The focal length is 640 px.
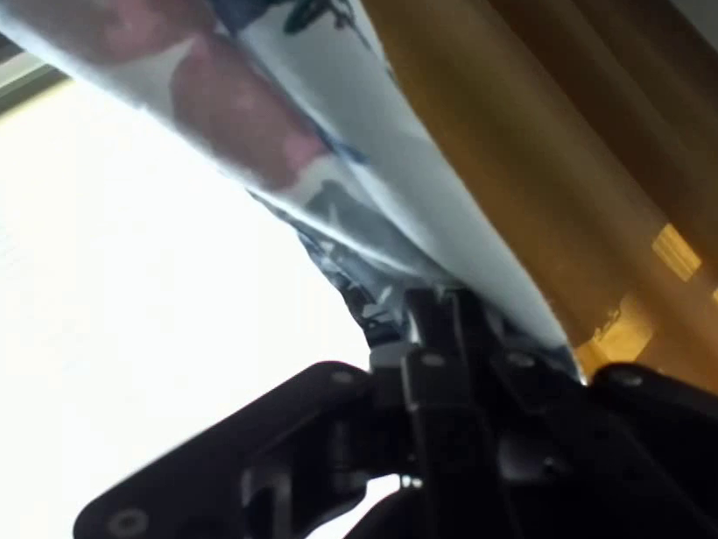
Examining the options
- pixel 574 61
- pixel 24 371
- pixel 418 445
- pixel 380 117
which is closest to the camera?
pixel 418 445

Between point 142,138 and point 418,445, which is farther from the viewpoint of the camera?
point 142,138

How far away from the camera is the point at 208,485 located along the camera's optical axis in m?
0.09

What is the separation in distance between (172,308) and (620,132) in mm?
727

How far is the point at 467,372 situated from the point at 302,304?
0.87 metres

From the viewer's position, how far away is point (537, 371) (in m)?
0.13

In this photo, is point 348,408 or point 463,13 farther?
point 463,13

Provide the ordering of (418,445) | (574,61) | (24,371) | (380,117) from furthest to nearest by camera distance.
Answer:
(574,61) > (24,371) > (380,117) > (418,445)

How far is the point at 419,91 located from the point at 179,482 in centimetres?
94.7

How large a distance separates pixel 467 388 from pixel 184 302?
0.87 metres

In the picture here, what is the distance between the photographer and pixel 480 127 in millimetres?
980

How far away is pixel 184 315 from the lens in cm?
93.9

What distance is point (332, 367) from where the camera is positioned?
0.12 meters

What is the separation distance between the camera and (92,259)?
92.5 cm

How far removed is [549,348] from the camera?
15.4 centimetres

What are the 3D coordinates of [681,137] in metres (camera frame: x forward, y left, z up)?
(1.013, -0.493, 0.203)

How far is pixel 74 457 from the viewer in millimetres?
863

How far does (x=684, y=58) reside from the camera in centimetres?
105.5

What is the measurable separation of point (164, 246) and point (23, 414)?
30.2 centimetres

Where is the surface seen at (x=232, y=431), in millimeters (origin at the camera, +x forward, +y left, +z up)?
(103, 20, -26)

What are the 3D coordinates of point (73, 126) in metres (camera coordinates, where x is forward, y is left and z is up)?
(0.964, 0.440, 0.221)

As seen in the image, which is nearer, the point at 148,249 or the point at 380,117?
the point at 380,117

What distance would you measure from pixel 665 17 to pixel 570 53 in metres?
0.22
